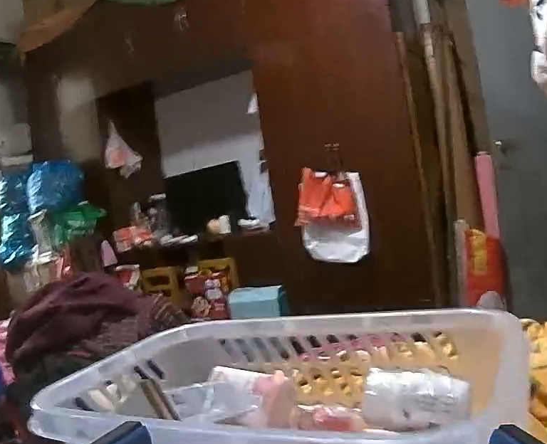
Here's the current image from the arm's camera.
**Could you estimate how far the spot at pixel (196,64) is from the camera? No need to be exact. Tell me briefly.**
The spot at pixel (196,64) sits about 2.9 m away.

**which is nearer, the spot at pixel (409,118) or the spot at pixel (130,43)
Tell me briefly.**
That would be the spot at pixel (409,118).

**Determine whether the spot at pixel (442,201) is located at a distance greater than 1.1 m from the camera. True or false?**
True

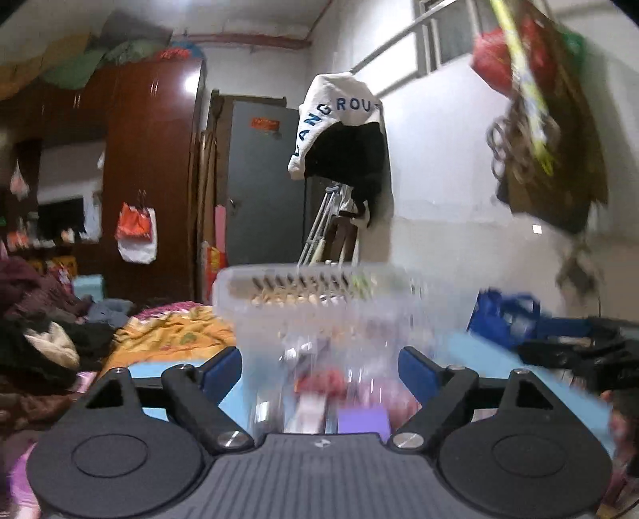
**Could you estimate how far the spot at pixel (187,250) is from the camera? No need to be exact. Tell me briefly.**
The spot at pixel (187,250) sits about 2.3 m away.

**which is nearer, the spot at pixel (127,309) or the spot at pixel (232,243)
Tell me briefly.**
That would be the spot at pixel (127,309).

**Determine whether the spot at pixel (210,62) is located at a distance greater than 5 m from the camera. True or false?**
False

